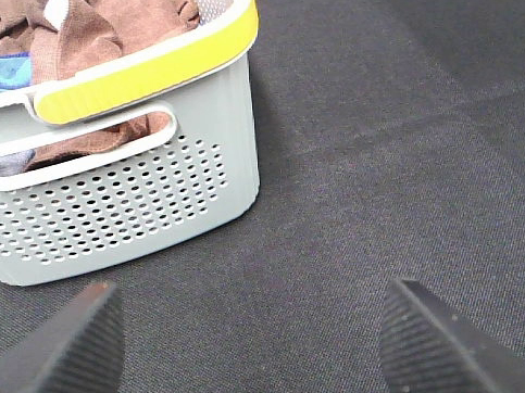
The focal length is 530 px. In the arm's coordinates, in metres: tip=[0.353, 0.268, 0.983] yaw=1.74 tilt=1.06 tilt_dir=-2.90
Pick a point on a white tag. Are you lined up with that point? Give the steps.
White tag: pixel (62, 13)
Spot straight below the gripper: below the picture
Error right in the picture ≈ -0.185 m
Error up in the picture ≈ 0.367 m
Picture right, in the arm's axes = (cos(yaw), sin(yaw)) = (cos(1.74), sin(1.74)) = (-0.168, 0.986)
Picture up, in the arm's axes = (-sin(yaw), cos(yaw)) = (-0.986, -0.168)
Move = error right × picture right + error up × picture up = -0.185 × (-0.168, 0.986) + 0.367 × (-0.986, -0.168) = (-0.331, -0.244) m
Target = tip + move = (0.353, 0.268) + (-0.331, -0.244) = (0.022, 0.024) m
Length of the move = √((-0.331)² + (-0.244)²) = 0.411 m
Lined up (within 0.02 m)? 0.411 ≥ 0.02, so no
